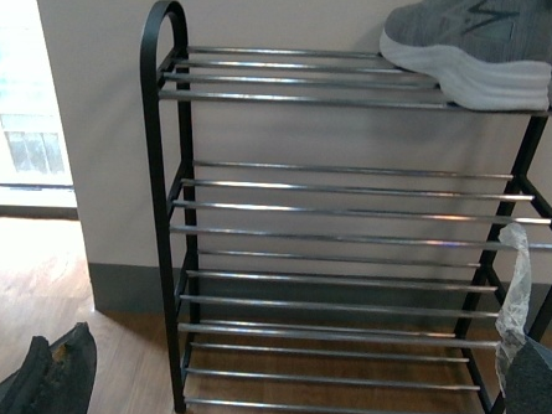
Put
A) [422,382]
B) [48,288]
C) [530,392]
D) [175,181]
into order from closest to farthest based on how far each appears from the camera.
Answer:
[530,392], [175,181], [422,382], [48,288]

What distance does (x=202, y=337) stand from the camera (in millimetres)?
804

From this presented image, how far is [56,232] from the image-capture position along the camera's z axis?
1.118 m

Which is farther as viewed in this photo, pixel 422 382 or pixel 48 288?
pixel 48 288

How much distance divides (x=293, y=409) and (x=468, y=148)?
0.434 meters

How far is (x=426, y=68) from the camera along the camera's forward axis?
468 mm

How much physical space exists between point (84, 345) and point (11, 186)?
1.361 metres

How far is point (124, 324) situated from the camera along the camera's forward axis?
2.645ft

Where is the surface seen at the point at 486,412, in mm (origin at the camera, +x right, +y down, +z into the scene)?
(302, 295, 707)

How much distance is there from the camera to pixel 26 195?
123.8 centimetres

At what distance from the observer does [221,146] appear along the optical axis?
695 mm

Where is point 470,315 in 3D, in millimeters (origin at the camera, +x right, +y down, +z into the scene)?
(314, 176, 808)

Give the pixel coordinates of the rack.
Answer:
[347, 232]

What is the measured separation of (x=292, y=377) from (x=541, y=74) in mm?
513

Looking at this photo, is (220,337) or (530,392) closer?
(530,392)

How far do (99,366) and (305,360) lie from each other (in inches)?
12.57

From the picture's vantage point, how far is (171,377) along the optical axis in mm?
672

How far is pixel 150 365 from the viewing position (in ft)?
2.422
